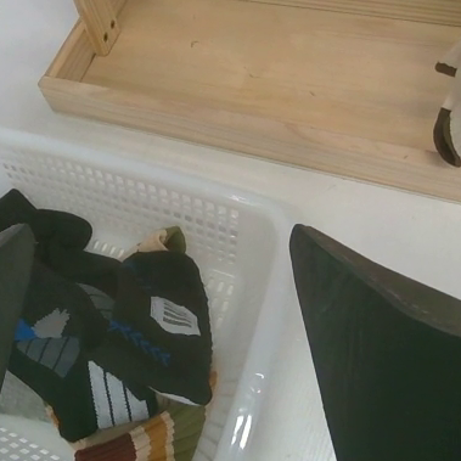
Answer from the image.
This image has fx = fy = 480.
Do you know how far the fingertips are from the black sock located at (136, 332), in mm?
about 183 millimeters

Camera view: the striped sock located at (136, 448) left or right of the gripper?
left

